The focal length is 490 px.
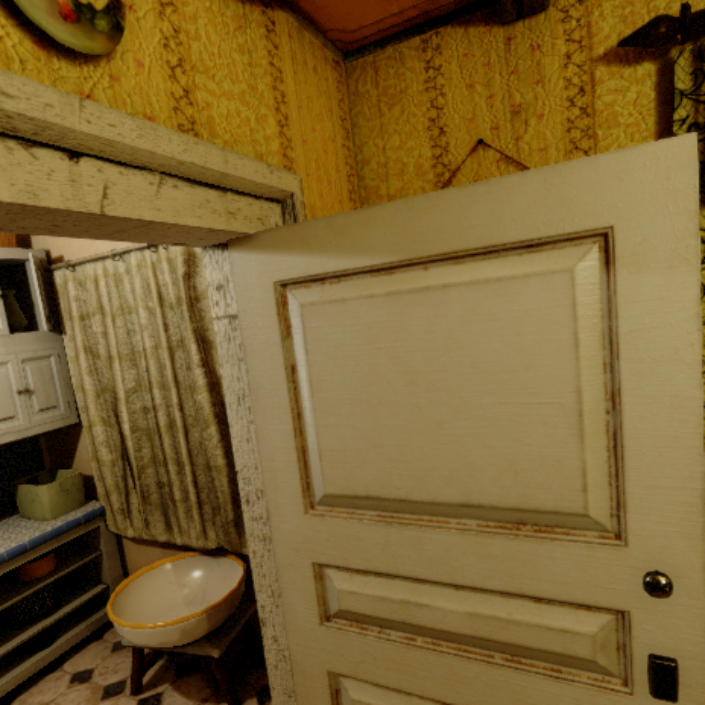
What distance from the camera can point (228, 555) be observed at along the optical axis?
274 cm

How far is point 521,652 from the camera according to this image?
1.22 m

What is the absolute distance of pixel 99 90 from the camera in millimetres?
999

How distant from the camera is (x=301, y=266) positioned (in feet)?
4.35

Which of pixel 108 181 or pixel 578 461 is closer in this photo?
pixel 108 181

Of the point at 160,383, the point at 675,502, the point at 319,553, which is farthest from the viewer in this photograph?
the point at 160,383

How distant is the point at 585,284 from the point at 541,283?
86 mm

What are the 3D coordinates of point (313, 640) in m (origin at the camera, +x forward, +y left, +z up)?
(1.49, 0.12, -0.91)

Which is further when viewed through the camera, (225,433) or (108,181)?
(225,433)

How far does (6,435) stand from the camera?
2.72 metres

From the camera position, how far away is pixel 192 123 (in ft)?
4.06

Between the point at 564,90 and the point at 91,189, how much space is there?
1.62 meters

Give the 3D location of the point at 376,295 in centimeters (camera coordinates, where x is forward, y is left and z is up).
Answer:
(125, -6, 14)

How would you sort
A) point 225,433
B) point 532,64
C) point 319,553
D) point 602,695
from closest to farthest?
point 602,695
point 319,553
point 532,64
point 225,433

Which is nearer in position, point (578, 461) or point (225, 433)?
point (578, 461)

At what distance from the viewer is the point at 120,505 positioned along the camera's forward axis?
3.00 metres

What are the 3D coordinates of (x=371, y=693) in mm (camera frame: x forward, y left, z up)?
(1434, -56, -1041)

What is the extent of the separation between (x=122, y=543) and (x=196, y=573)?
2.54 feet

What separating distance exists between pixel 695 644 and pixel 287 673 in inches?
47.1

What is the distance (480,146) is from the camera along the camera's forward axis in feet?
6.28

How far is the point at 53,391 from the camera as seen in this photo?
9.79ft

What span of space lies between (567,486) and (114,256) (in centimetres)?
256

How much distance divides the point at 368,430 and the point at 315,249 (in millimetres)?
504
